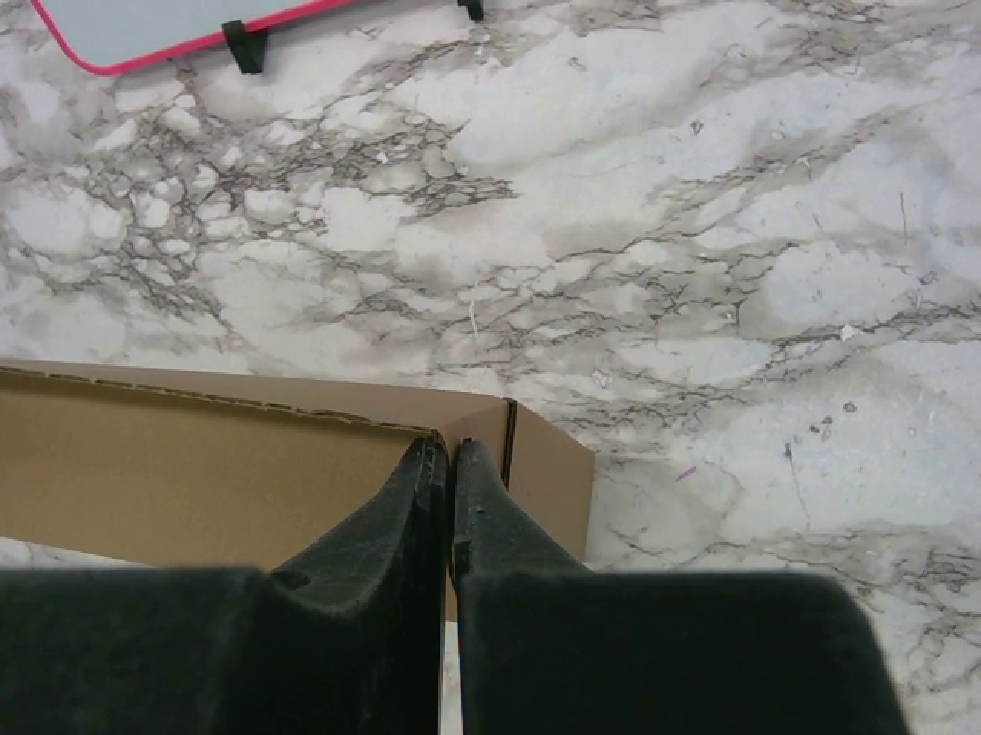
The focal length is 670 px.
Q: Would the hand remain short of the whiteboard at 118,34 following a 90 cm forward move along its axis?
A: No
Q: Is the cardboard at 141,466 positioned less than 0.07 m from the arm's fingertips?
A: No
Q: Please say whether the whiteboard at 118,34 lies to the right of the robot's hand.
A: No
